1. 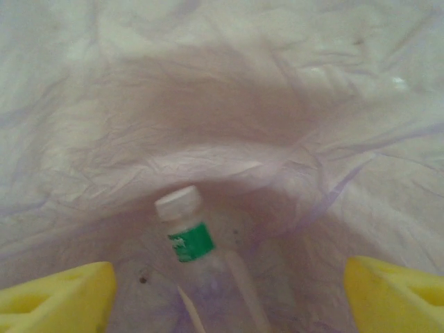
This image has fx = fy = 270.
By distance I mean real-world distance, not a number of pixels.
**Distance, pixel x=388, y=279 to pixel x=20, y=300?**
They're about 0.10 meters apart.

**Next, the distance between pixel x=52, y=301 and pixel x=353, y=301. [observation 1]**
Roughly 0.09 meters.

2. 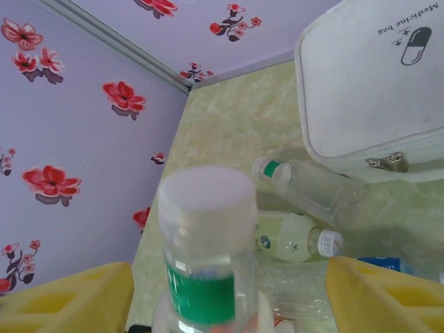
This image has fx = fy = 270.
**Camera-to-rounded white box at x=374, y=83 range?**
About 0.28 meters from the camera.

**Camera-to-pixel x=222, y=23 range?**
Close to 0.53 meters.

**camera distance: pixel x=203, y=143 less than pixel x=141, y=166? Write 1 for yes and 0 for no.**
1

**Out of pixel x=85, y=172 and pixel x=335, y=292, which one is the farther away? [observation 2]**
The farther one is pixel x=85, y=172.

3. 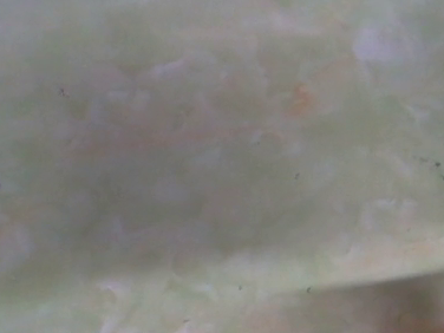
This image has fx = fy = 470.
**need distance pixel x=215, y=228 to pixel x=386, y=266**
Just about 0.07 meters.

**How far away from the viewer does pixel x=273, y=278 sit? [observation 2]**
0.39 meters or so.

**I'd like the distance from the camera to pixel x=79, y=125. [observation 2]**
Roughly 0.65 meters.

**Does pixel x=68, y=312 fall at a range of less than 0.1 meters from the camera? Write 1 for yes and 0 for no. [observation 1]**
1

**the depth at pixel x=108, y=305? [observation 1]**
Maybe 0.09 meters.

